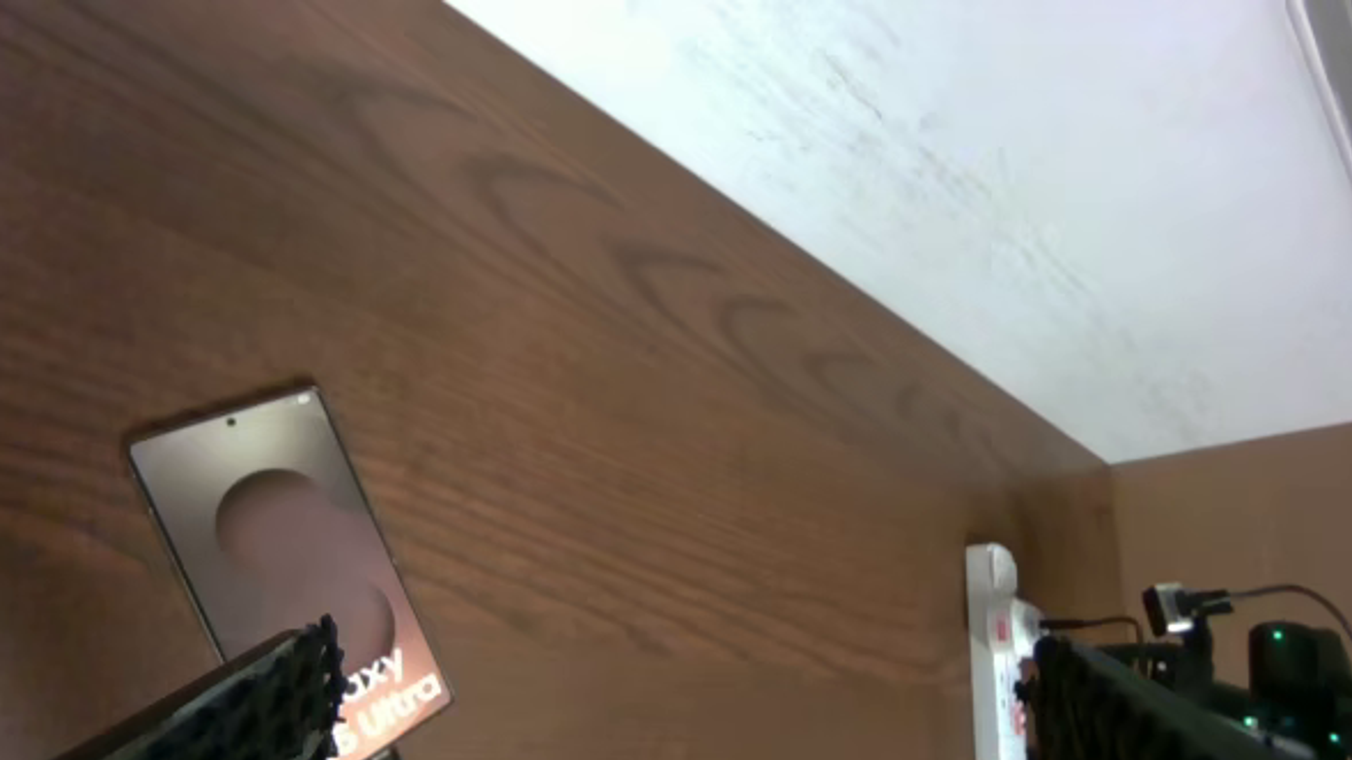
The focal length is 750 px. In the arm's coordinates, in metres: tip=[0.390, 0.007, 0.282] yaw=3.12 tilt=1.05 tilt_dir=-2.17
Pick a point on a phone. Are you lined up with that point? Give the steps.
Phone: at (246, 478)
Going straight down, the gripper lands at: (187, 681)
Error right in the image ≈ 0.002 m
Error up in the image ≈ 0.081 m
Image right, in the arm's axes = (cos(yaw), sin(yaw)) = (cos(3.12), sin(3.12)) = (-1.000, 0.022)
Image up, in the arm's axes = (-sin(yaw), cos(yaw)) = (-0.022, -1.000)
Move = error right * image right + error up * image up = 0.002 * (-1.000, 0.022) + 0.081 * (-0.022, -1.000) = (-0.004, -0.081) m
Target = tip + move = (0.390, 0.007) + (-0.004, -0.081) = (0.386, -0.074) m
Distance to move = sqrt((-0.004)^2 + (-0.081)^2) = 0.081 m
Lined up (within 0.02 m)? 0.081 >= 0.02, so no
